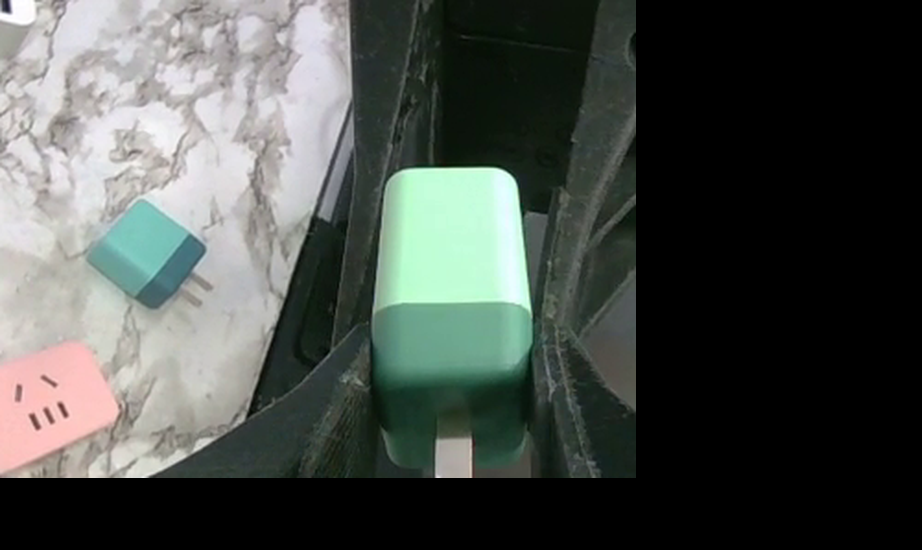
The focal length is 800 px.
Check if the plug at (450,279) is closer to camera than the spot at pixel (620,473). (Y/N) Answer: N.
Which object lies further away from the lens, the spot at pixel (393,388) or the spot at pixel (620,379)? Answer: spot at pixel (620,379)
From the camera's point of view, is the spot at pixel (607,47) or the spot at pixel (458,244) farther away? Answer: spot at pixel (607,47)
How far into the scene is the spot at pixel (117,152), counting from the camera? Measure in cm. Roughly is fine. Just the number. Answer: 50
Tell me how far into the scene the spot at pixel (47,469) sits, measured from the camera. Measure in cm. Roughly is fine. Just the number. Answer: 40
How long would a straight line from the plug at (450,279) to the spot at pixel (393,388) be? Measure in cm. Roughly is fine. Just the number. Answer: 2
